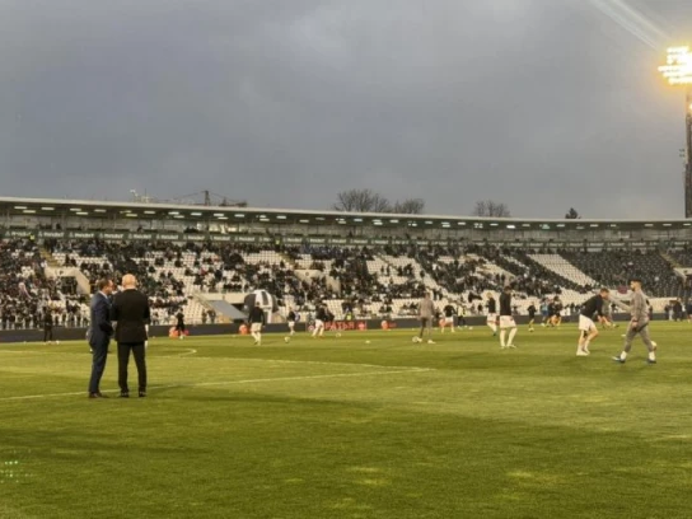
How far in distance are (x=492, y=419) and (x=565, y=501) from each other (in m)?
5.29

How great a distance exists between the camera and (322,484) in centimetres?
871

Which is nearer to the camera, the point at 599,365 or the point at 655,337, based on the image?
the point at 599,365

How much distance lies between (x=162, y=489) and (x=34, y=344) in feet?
156

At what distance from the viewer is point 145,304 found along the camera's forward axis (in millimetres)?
17280

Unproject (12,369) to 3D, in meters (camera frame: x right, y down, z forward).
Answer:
(-9.95, 3.28, 28.24)

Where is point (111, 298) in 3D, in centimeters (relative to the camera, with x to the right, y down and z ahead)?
(-499, 83, 2013)

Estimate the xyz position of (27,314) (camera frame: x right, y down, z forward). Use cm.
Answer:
(-2186, 380, 6499)

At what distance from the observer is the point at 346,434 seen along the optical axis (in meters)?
11.9

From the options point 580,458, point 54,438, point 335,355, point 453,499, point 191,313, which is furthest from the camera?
point 191,313

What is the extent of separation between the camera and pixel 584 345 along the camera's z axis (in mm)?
28256

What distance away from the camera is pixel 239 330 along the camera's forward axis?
65374 millimetres

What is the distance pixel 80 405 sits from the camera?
16460mm

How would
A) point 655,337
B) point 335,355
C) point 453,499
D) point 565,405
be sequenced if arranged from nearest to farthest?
point 453,499
point 565,405
point 335,355
point 655,337

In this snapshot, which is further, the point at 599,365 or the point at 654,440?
the point at 599,365

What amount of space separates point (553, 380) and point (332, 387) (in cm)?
447

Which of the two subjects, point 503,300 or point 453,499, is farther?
point 503,300

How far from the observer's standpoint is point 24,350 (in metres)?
43.8

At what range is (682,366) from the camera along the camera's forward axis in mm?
22405

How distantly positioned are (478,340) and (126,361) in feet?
87.0

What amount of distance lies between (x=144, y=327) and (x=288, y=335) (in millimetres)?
41300

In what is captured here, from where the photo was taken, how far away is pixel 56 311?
6836cm

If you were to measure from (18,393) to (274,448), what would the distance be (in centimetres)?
1023
